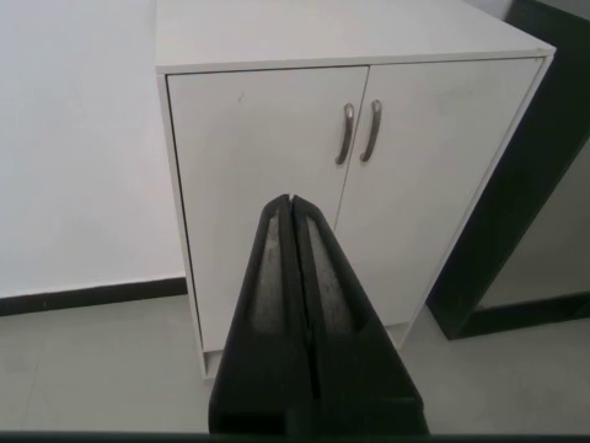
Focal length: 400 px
Prompt: Tell me which of the point at x=177, y=97 and the point at x=504, y=198 is more distant from the lens.
Response: the point at x=504, y=198

Prompt: How far is the point at x=114, y=393 from me, looking through this camera?
Response: around 96.5 cm

Prompt: Measure how far the point at x=504, y=198 and the point at x=354, y=64 are from each other.
Response: around 57.8 cm

Prompt: I need the actual distance from the point at x=521, y=206 to the point at x=214, y=153, not the on-screen one.
Response: around 66.7 cm

